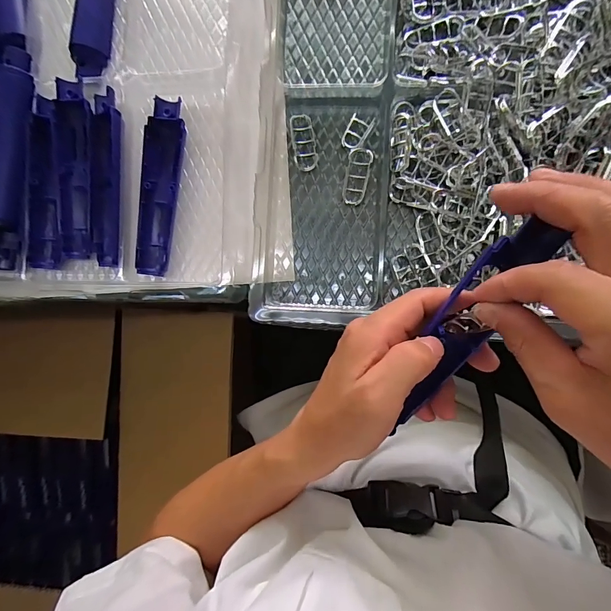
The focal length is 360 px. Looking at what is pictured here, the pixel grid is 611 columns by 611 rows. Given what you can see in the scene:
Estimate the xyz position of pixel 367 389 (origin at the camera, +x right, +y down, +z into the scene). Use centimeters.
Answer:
(3.5, 4.7, 20.3)

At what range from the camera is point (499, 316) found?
0.637 ft

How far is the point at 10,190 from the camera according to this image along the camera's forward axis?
14.10 inches

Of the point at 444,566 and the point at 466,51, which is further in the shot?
the point at 466,51

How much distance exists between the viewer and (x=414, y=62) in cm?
33.4

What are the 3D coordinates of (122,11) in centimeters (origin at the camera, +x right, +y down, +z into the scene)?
(-19.0, -30.6, 37.6)

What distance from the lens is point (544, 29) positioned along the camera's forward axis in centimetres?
29.9

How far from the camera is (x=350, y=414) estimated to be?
0.21m

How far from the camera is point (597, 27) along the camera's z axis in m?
0.29

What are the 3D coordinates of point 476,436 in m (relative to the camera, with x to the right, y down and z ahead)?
(0.160, 0.123, 0.338)

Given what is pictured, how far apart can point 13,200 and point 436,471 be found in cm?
47.2

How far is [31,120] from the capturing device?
1.175 feet

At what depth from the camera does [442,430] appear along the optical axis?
336mm

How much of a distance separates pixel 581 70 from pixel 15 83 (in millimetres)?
514

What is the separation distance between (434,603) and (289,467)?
0.404 feet

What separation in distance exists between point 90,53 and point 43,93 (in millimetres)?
64

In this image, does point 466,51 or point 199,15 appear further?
point 199,15

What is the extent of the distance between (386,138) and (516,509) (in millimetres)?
333

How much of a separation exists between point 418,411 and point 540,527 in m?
0.15

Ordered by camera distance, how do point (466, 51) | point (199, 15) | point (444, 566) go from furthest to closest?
point (199, 15), point (466, 51), point (444, 566)

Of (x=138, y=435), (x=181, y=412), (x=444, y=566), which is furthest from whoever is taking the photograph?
(x=181, y=412)

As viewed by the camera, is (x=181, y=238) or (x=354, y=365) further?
(x=181, y=238)

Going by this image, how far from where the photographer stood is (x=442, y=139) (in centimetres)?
31.1
